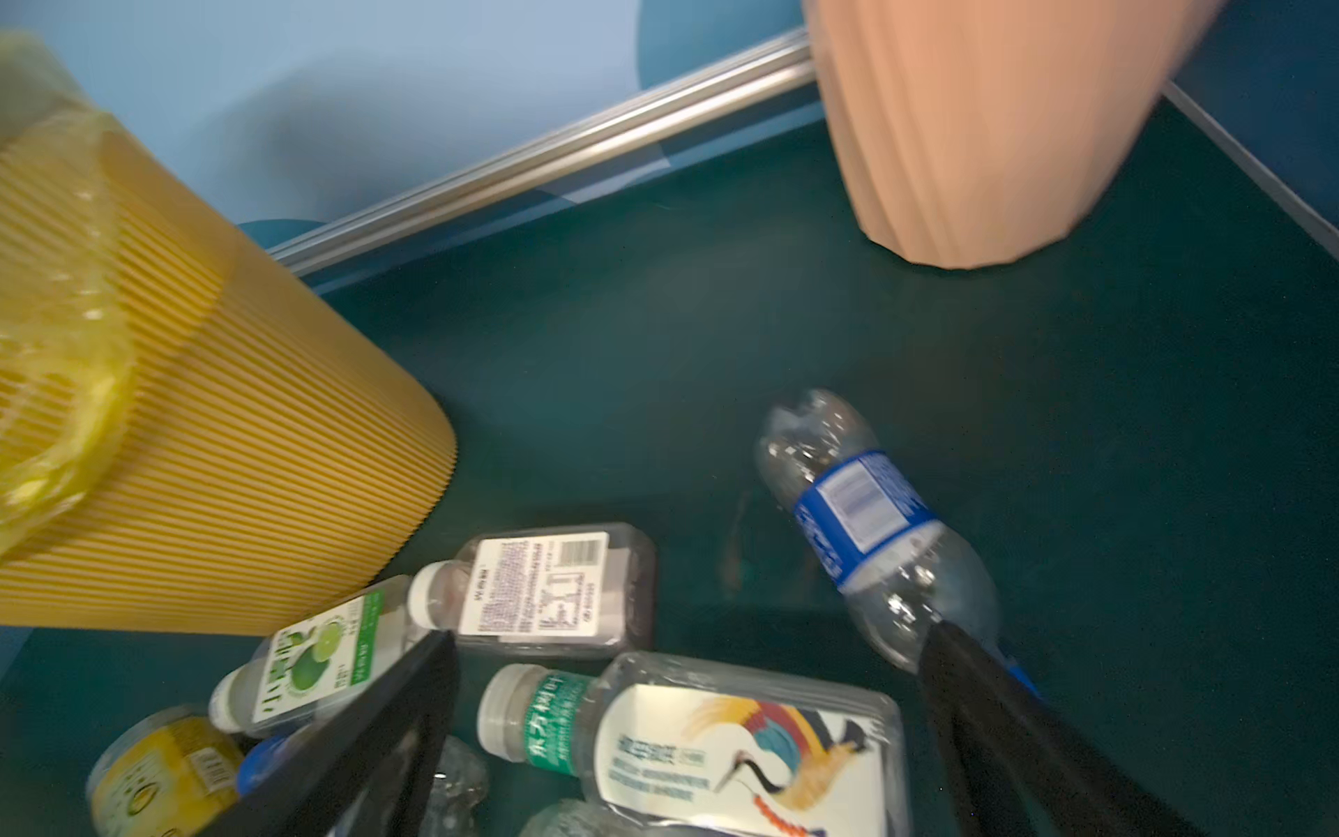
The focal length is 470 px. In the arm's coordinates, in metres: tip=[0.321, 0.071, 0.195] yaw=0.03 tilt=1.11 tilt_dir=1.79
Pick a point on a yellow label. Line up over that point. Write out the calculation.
Yellow label: pixel (164, 789)
Going straight down, the gripper lands at: (780, 692)
Offset right in the picture ≈ -0.374 m
Offset up in the picture ≈ -0.035 m
Picture right, in the arm's axes = (cos(yaw), sin(yaw)) = (cos(0.03), sin(0.03)) = (1.000, 0.030)
Picture up, in the arm's axes = (-sin(yaw), cos(yaw)) = (-0.030, 1.000)
Move = offset right * picture right + offset up * picture up = -0.374 * (1.000, 0.030) + (-0.035) * (-0.030, 1.000) = (-0.373, -0.046) m
New position = tip + move = (0.321, 0.071) + (-0.373, -0.046) = (-0.052, 0.025) m
Distance to move = sqrt((-0.373)^2 + (-0.046)^2) = 0.376 m
Lined up to begin with (within 0.02 m)? 0.376 >= 0.02, so no
